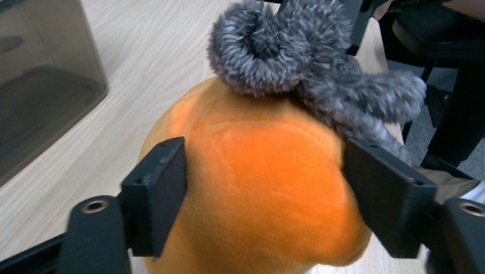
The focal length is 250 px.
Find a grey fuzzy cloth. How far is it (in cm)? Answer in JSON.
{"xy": [286, 51], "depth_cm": 8.6}
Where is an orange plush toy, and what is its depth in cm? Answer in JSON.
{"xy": [257, 171], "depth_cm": 8.1}
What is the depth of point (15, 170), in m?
0.209
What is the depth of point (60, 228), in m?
0.183
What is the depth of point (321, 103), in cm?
9.5
